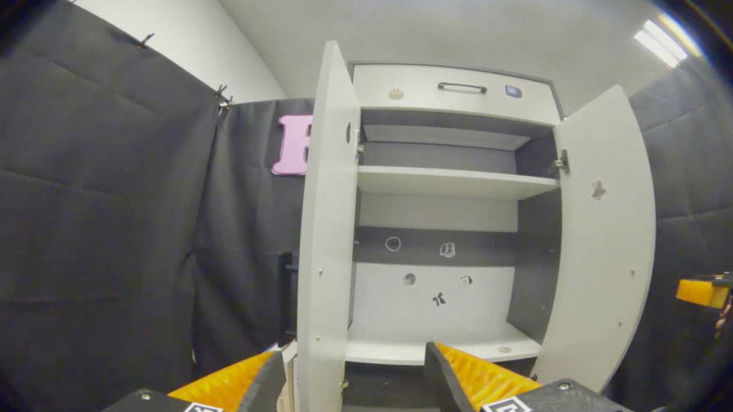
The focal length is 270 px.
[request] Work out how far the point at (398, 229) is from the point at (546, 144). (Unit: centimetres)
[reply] 51 cm.
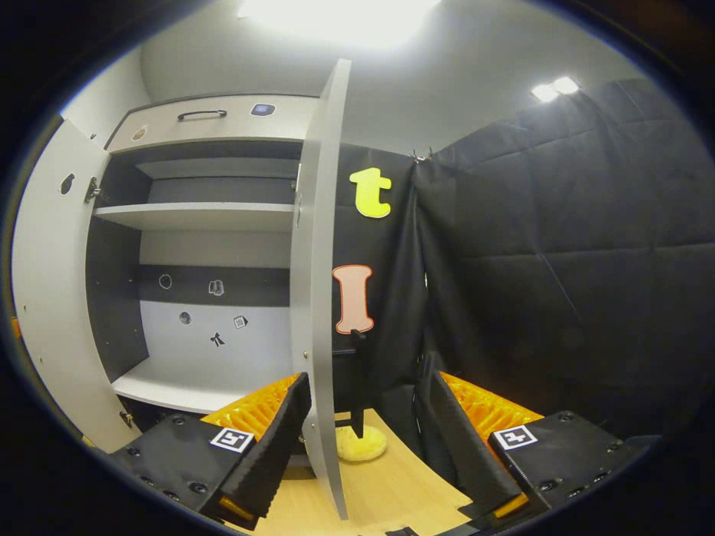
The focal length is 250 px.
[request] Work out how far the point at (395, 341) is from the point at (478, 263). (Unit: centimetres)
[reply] 54 cm.
